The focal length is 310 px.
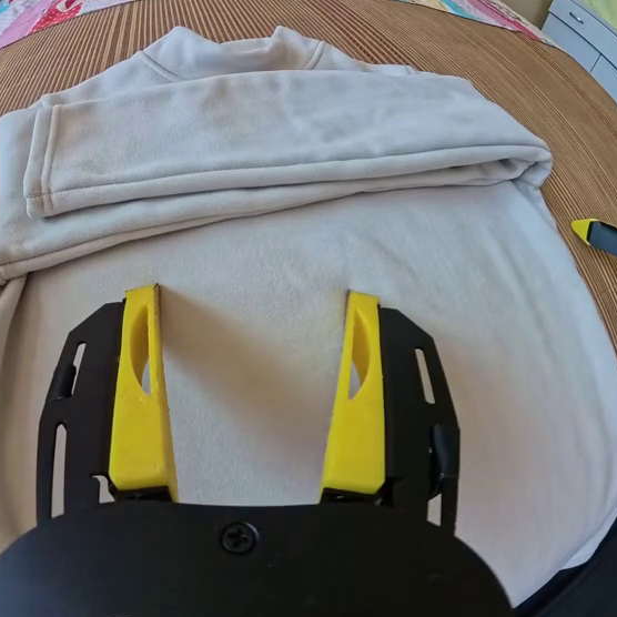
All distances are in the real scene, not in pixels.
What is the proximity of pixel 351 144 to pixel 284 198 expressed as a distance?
0.253ft

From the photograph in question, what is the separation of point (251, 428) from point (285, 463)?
0.029m

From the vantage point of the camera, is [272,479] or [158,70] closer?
[272,479]

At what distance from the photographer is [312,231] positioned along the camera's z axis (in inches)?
9.06

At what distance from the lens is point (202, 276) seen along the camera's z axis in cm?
20.2

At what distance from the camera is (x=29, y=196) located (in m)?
0.167

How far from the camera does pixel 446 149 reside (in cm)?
25.0

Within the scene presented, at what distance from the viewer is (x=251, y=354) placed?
0.623 ft

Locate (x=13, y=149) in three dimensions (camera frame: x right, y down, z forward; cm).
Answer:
(-27.6, -15.4, 18.6)

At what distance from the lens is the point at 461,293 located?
23.6cm

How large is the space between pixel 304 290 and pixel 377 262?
0.062 m

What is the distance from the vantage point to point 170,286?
194mm

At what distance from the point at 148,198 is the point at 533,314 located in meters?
0.331

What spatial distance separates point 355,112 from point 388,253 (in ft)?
0.465

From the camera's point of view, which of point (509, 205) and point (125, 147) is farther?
point (509, 205)

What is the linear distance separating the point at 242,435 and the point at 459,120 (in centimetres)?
34.1

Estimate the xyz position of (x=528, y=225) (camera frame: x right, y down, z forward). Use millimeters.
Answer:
(233, -81, 280)

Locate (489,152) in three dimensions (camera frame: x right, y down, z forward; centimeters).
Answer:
(18.0, -14.4, 25.5)

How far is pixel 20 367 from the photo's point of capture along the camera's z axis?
15.2 centimetres

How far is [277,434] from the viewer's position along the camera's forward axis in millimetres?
176

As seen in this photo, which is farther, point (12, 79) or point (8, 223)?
point (12, 79)
